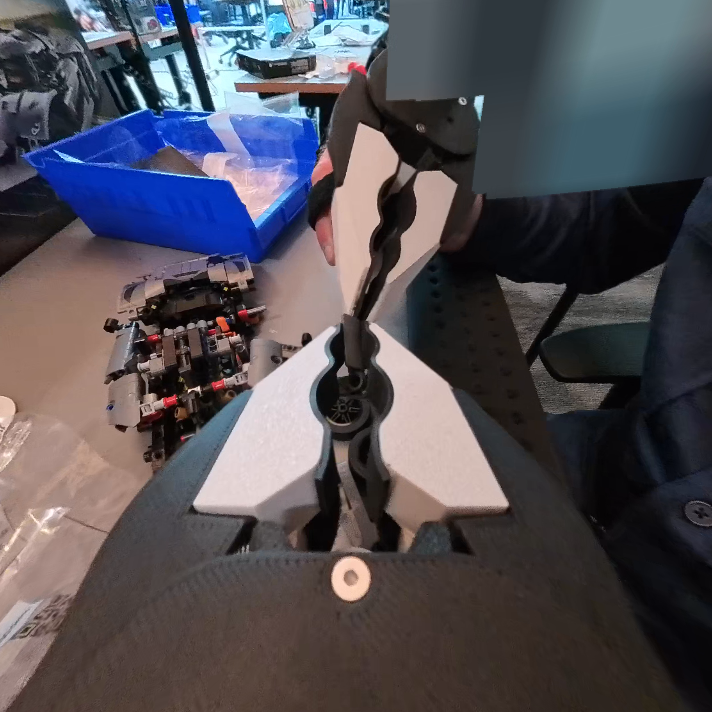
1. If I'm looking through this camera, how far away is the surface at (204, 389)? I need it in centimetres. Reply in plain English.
21.5 centimeters.
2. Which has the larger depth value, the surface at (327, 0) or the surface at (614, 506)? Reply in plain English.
Probably the surface at (327, 0).
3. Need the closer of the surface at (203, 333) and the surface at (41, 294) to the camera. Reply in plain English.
Looks like the surface at (203, 333).
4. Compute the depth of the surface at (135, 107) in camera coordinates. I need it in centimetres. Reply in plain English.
About 253.7 centimeters from the camera.
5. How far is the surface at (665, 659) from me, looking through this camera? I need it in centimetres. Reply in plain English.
Roughly 21.8 centimeters from the viewpoint.
